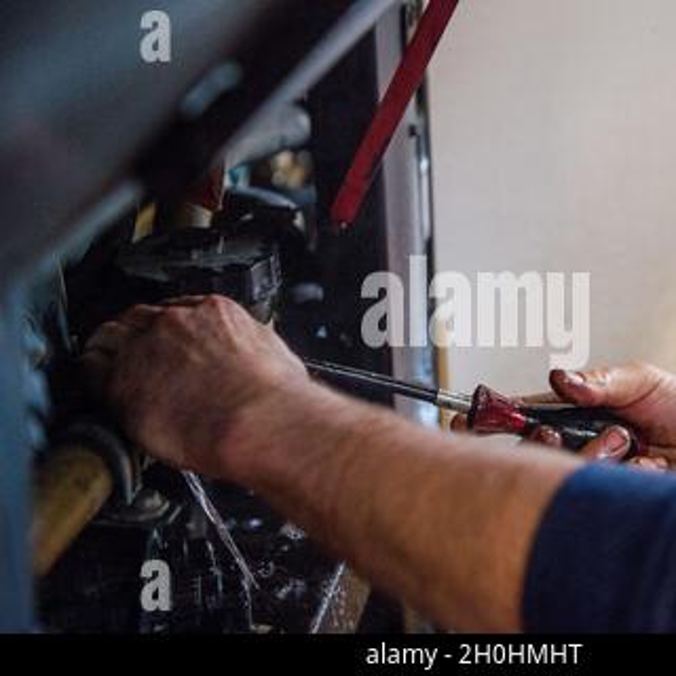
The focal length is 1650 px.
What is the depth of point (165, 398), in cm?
90.0
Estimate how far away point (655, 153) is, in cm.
140.6
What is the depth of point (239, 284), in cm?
96.6
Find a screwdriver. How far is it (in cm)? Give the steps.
Position in the image: (486, 406)
Edges: (305, 364), (639, 440)
Apparent size = sqrt((639 - 305)**2 + (440 - 364)**2) = 343 px
True size ~ 21.0 cm
Distance = focal length * true size / apparent size = 1650 * 21.0 / 343 = 101.0 cm
